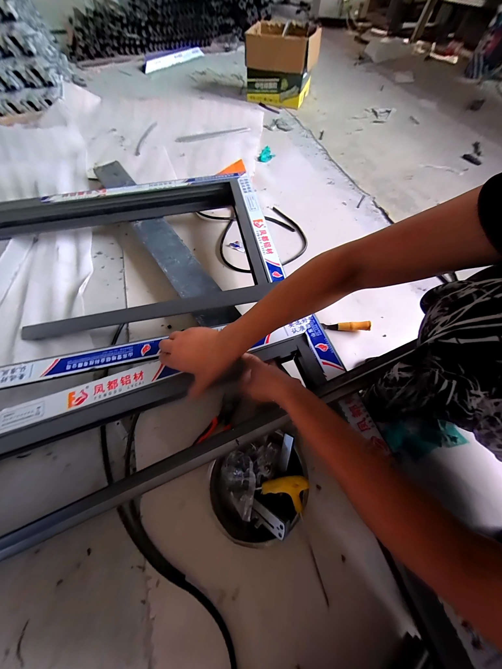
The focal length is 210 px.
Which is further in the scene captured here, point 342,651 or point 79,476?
point 79,476

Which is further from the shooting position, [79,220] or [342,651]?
[79,220]

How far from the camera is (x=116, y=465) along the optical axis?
1.460 ft

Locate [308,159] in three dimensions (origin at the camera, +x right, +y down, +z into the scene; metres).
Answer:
(0.272, -0.825, 1.009)

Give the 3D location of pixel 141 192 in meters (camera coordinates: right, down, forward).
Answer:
(-0.333, -0.433, 0.653)

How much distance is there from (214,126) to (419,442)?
1.635 meters

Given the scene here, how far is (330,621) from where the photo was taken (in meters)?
0.349

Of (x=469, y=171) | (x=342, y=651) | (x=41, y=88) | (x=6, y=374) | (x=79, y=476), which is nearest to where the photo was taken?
(x=342, y=651)

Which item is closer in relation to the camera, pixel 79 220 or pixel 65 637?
pixel 65 637

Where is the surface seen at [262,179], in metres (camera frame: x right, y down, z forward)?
(0.047, -0.652, 0.903)

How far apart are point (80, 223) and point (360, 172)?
1.119 m

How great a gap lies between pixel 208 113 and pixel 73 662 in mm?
1827

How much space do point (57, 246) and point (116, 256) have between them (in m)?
0.184

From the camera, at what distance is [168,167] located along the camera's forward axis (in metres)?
0.981

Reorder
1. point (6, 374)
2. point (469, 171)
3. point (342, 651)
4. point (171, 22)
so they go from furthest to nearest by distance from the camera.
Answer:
point (171, 22)
point (469, 171)
point (6, 374)
point (342, 651)

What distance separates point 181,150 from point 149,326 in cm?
92.3

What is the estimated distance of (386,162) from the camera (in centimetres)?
98.5

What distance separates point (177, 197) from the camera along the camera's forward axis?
69.1 cm

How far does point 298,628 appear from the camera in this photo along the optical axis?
1.145 ft

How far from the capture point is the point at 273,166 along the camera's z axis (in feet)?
3.111

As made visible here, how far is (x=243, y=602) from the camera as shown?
36.2cm

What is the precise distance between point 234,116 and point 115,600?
177.5 cm

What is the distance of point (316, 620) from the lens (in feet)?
1.161
